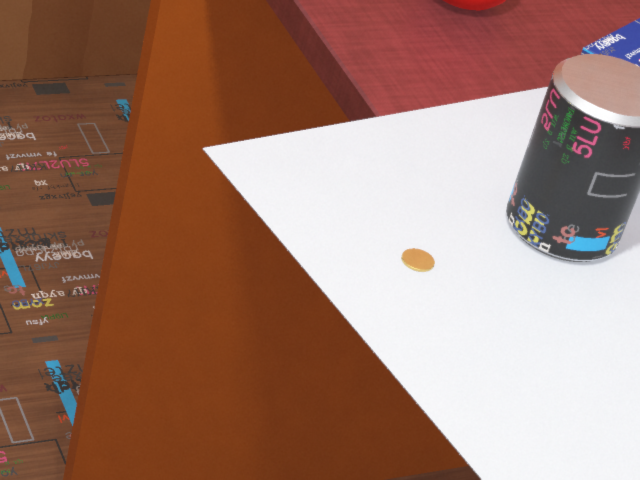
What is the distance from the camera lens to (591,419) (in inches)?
38.87

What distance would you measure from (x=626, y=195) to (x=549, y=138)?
0.059 meters

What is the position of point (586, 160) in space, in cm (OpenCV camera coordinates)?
(15.7, -4.7, 105.3)

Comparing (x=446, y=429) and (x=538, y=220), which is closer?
(x=446, y=429)

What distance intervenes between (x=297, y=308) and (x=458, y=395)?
834 millimetres

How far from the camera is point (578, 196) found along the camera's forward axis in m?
1.068

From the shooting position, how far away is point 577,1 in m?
1.379

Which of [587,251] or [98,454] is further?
[98,454]

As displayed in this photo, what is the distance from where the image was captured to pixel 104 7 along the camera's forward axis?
250.5 cm

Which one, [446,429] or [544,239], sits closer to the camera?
[446,429]

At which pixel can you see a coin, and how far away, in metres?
(418, 260), 1.065 metres

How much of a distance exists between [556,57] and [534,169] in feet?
0.795

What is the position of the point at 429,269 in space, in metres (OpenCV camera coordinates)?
(0.065, 0.018, 1.062)

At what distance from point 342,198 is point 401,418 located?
3.019ft

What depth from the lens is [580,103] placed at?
40.96 inches

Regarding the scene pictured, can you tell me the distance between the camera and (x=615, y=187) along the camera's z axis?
106.5 centimetres

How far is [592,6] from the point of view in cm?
137.8

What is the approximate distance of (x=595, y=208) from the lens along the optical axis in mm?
1072
